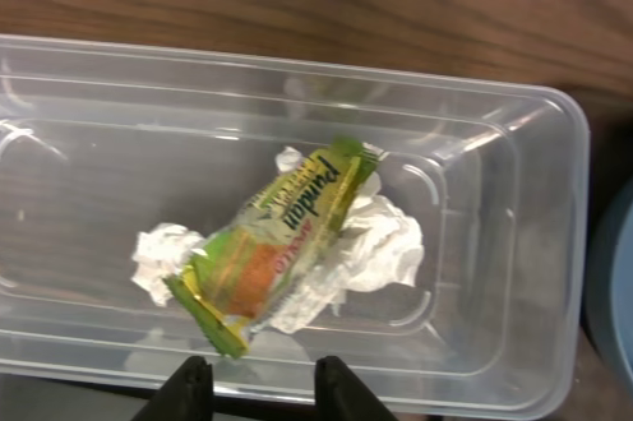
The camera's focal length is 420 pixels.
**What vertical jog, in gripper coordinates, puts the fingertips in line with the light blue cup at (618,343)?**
7cm down

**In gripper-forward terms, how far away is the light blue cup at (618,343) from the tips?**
~9cm

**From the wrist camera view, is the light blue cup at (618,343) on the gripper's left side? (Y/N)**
N

